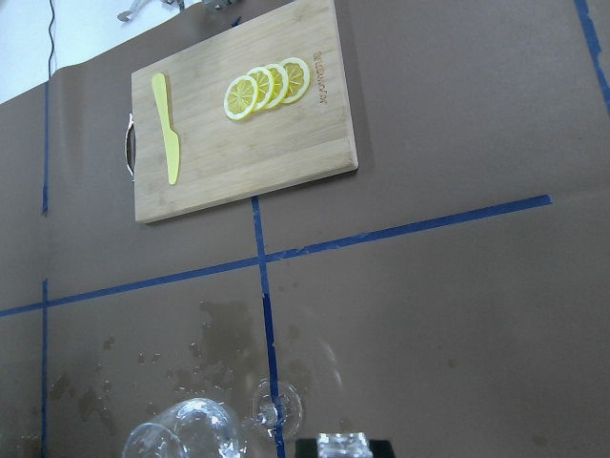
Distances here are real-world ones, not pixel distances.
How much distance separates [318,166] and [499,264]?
22.3 cm

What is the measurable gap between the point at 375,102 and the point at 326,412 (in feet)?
1.17

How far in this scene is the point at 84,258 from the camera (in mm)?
680

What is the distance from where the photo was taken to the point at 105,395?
618mm

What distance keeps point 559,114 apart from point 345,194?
0.23 m

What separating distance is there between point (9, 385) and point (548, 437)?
2.509 ft

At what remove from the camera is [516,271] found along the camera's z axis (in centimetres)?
42.9

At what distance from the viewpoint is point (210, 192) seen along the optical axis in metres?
0.58

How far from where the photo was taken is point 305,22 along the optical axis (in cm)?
55.8

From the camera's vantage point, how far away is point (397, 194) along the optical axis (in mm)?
490

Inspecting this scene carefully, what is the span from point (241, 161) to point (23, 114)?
20.28 inches

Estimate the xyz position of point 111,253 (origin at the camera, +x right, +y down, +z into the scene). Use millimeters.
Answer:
(-291, 38, 658)

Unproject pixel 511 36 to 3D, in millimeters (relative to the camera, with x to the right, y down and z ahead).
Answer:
(217, -202, 466)

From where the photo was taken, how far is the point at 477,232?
0.45 m

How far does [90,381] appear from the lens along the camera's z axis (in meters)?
0.63

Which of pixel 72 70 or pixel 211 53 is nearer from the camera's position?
pixel 211 53

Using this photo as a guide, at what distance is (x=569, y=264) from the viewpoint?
16.18 inches

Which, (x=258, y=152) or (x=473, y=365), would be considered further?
(x=258, y=152)

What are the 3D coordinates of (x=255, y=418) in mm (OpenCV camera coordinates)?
(-59, 223, 515)

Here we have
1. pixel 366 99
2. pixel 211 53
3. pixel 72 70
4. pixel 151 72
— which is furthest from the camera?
pixel 72 70

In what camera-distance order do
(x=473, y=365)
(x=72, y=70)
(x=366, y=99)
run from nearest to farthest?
(x=473, y=365) < (x=366, y=99) < (x=72, y=70)

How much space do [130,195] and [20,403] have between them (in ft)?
1.23
